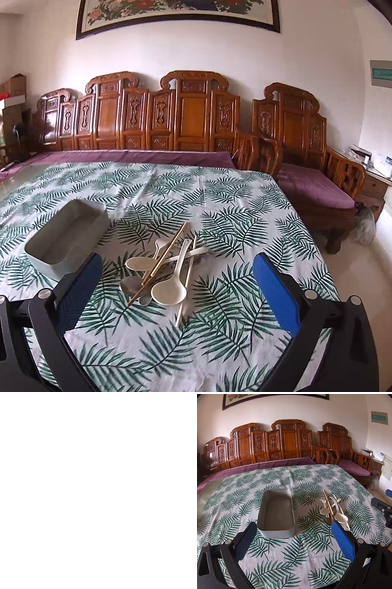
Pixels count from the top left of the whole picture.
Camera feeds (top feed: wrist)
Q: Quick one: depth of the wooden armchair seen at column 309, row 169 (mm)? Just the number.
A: 1259
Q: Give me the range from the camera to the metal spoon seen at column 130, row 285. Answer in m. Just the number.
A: 0.260
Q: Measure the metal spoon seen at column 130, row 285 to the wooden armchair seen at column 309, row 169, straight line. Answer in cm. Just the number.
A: 145.5
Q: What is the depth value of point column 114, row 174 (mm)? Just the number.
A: 686
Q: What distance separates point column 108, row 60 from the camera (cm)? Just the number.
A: 116.7
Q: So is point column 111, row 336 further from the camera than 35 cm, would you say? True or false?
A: false
